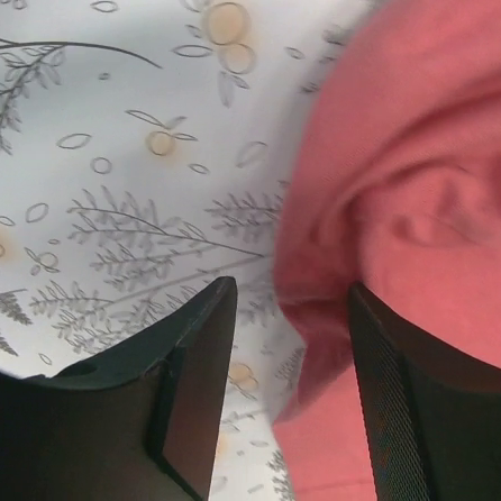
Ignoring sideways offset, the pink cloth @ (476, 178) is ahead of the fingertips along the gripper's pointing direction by 11 mm.
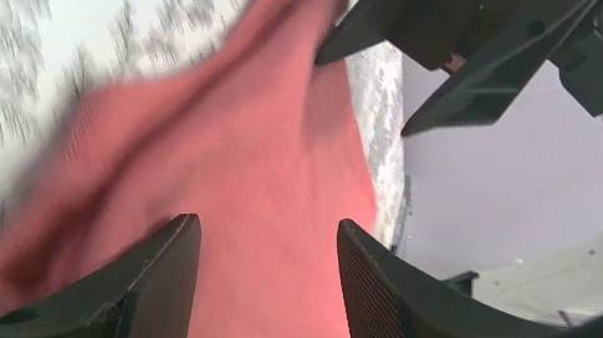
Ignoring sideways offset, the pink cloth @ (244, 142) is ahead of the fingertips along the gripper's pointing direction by 53 mm.
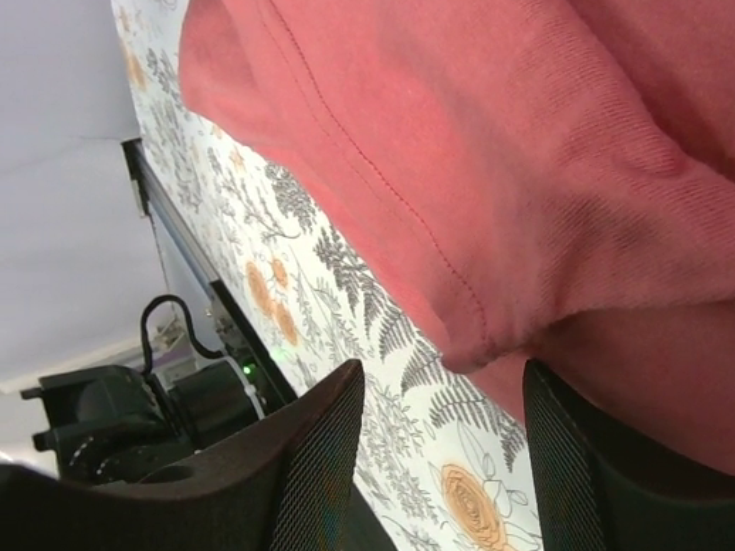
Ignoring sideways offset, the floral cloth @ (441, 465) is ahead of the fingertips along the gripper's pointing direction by 18 mm.
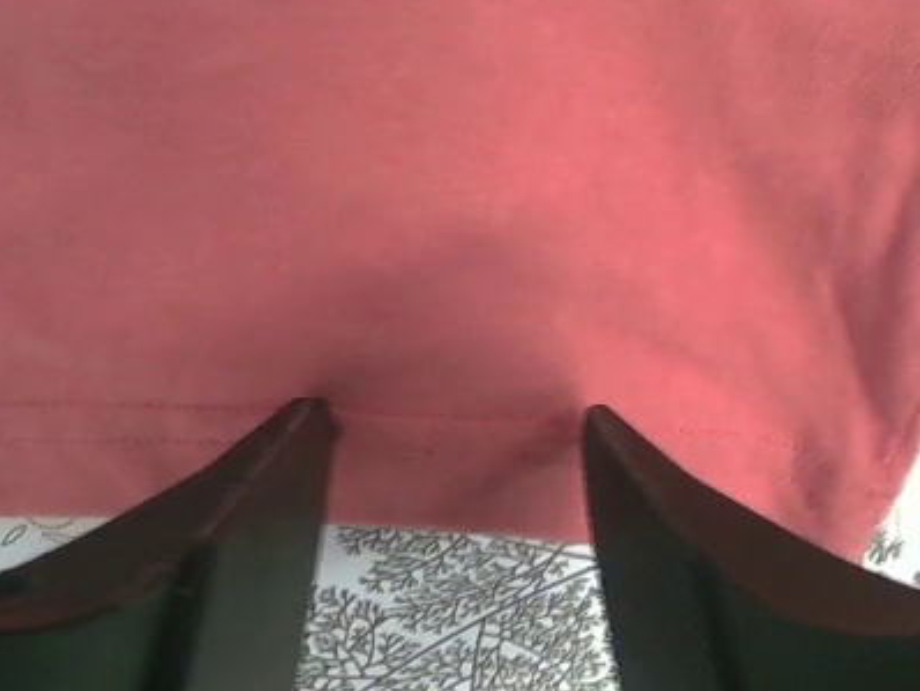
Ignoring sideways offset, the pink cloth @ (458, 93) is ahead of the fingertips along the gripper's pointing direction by 28 mm.
